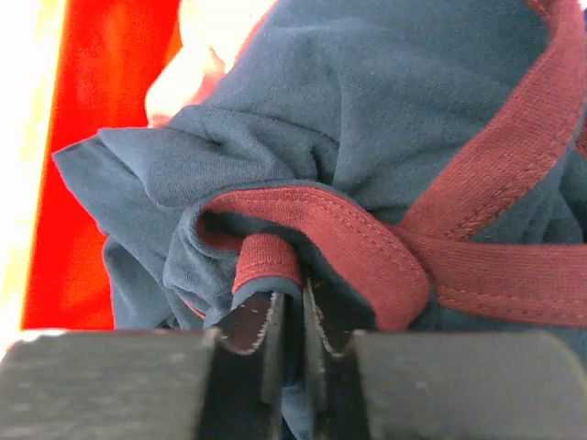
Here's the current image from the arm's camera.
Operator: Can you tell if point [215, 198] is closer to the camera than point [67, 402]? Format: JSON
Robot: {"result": false}
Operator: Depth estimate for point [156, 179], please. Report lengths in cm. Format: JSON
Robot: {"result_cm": 11.3}
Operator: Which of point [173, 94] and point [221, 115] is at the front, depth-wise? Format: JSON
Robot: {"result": "point [221, 115]"}
